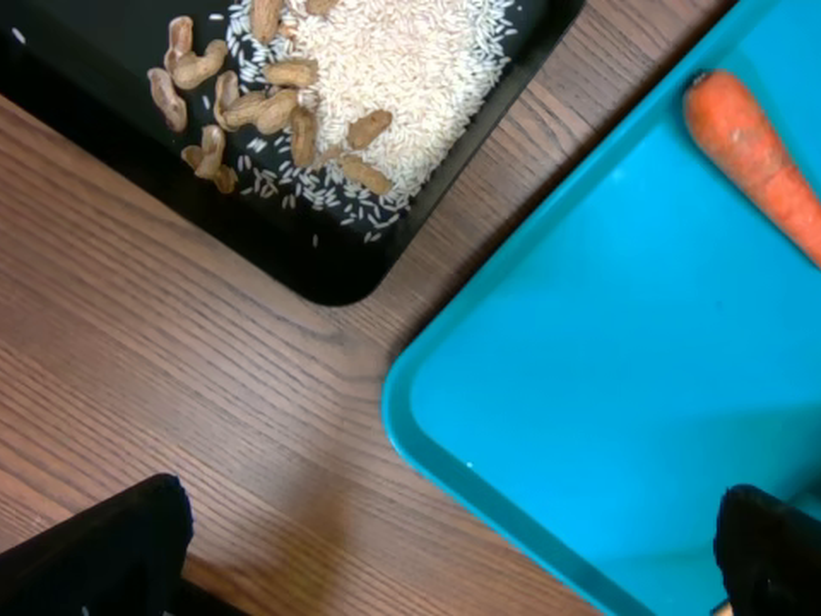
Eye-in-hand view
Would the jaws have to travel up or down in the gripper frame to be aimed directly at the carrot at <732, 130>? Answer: Up
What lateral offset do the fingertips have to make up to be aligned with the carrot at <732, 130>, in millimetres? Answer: 121 mm right
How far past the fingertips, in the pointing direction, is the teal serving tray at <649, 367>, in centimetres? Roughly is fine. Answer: 19 cm
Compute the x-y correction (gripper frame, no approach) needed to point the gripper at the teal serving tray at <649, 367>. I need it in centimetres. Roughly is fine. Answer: 11 cm right / 9 cm down
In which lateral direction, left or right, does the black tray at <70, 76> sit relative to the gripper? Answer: Left
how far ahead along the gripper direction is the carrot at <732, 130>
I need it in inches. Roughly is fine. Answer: 7 in
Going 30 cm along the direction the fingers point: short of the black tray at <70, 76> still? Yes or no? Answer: No
